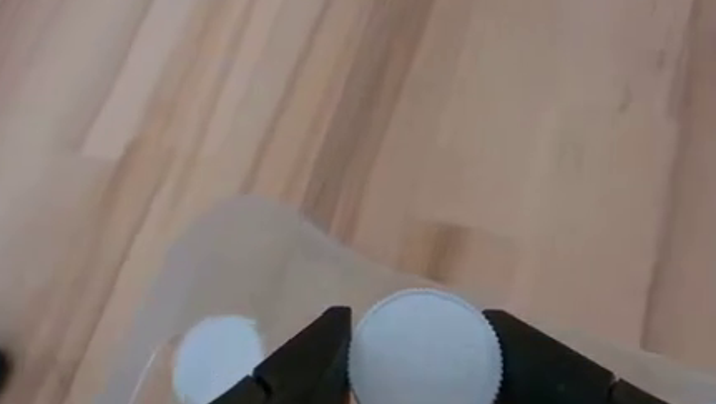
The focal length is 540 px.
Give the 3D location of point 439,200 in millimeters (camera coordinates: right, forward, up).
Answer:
(32, 210, 0)

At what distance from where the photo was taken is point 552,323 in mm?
185

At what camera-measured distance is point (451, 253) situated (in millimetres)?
201

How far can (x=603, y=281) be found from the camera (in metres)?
0.188

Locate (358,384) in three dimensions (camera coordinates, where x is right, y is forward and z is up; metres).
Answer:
(0.000, 0.091, -0.032)

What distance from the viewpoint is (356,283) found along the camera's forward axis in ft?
0.660

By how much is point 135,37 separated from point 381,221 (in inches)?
6.07

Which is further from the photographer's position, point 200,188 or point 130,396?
point 200,188

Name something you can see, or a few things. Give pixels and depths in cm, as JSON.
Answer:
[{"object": "white cap", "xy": [421, 364], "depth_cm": 9.2}]

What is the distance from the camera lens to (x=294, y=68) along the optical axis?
245 millimetres

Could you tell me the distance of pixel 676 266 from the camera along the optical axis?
0.186 metres

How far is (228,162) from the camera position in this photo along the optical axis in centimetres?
23.1

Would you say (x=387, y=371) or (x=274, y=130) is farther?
(x=274, y=130)

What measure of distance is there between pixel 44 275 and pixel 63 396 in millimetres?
52

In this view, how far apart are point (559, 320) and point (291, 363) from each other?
13.5cm

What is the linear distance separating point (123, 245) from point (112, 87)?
0.080 metres

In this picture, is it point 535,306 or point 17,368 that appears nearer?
point 535,306

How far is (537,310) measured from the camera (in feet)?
0.615
